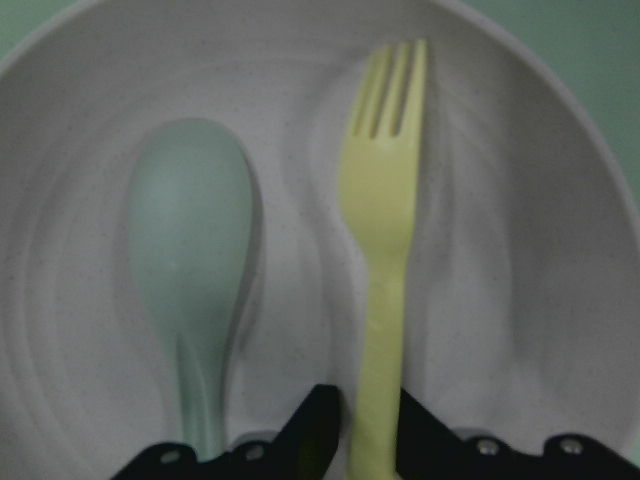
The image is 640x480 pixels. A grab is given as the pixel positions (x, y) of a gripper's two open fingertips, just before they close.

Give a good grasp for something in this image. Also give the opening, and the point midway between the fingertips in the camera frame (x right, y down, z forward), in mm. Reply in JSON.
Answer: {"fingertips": [[102, 255], [290, 255]], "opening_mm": 56, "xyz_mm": [-37, 4, 137]}

